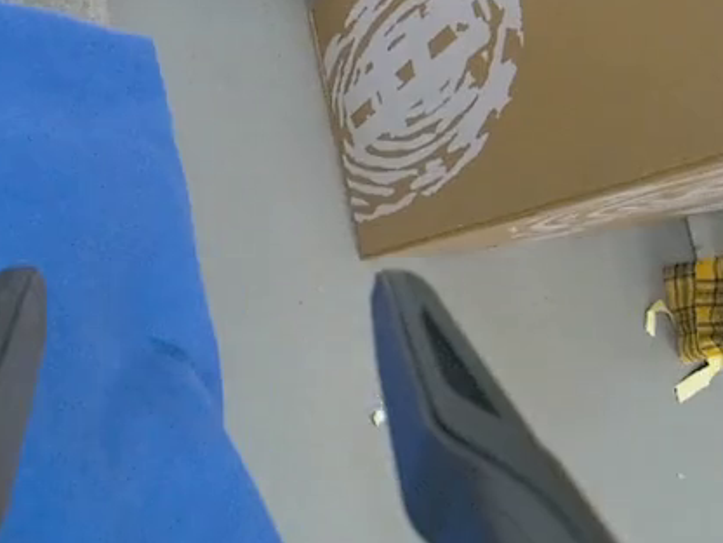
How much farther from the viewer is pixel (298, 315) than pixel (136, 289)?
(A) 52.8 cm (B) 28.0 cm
(A) 52.8 cm
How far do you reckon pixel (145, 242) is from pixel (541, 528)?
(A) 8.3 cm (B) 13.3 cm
(B) 13.3 cm
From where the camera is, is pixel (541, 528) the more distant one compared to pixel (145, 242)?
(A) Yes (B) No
(B) No
